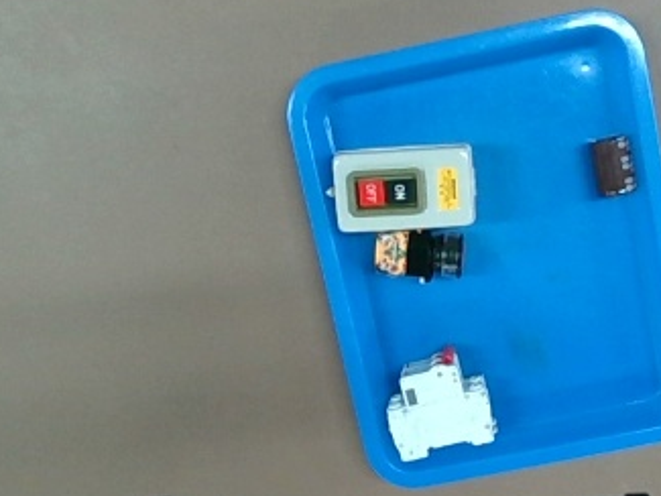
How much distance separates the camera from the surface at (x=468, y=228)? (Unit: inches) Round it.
24 inches
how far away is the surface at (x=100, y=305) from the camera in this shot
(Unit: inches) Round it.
26 inches
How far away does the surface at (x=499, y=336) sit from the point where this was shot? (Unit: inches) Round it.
24 inches
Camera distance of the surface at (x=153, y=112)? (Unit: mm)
630 millimeters
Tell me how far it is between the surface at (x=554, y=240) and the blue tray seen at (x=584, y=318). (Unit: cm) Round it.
7 centimeters
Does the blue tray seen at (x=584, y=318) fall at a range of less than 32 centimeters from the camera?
no
